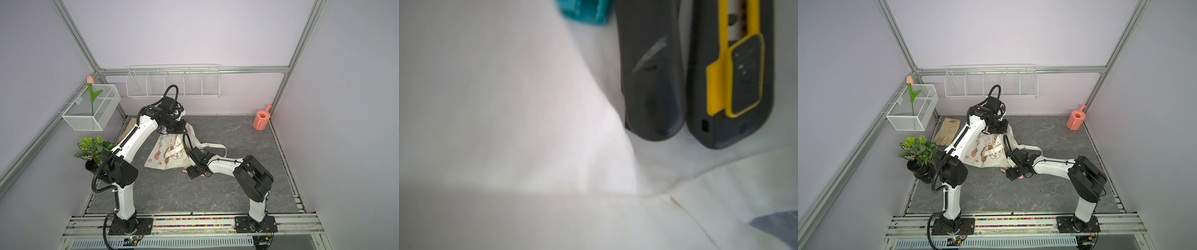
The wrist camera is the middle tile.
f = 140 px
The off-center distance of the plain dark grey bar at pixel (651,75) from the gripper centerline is 2.8 cm right.
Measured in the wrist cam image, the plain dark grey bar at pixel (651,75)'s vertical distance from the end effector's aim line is 7.4 cm up.
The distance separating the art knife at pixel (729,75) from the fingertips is 10.1 cm.
